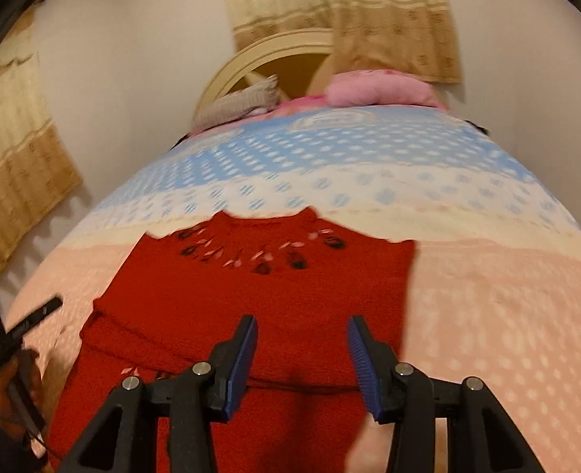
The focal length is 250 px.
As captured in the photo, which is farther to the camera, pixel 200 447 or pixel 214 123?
pixel 214 123

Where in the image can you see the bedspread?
[520,322]

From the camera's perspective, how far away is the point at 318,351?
179 millimetres

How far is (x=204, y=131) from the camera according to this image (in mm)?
1525

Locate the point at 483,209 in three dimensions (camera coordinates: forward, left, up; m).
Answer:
(0.282, -0.280, 0.046)

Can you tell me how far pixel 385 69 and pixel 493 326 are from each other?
5.218 ft

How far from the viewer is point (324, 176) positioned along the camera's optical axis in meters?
0.44

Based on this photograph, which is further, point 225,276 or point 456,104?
point 456,104

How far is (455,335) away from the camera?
0.16 m

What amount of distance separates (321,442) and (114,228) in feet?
2.20

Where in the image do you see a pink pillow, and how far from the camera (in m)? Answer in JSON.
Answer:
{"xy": [379, 88], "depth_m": 0.991}

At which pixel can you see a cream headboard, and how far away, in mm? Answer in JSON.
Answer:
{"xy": [274, 52], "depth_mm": 1388}

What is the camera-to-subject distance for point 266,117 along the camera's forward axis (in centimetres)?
121.7

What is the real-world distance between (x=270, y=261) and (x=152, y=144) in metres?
2.42

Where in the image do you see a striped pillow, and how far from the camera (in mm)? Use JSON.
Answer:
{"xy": [234, 104], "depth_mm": 1460}

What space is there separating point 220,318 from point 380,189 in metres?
0.29

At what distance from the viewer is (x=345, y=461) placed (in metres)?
0.11

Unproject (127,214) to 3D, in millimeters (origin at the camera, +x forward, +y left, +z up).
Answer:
(586, 455, 70)

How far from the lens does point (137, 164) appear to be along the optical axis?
6.260 ft

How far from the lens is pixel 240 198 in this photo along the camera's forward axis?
0.45 meters

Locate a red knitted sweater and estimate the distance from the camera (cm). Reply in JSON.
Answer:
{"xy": [258, 302], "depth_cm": 23.7}

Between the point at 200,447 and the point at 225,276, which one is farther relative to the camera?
the point at 225,276
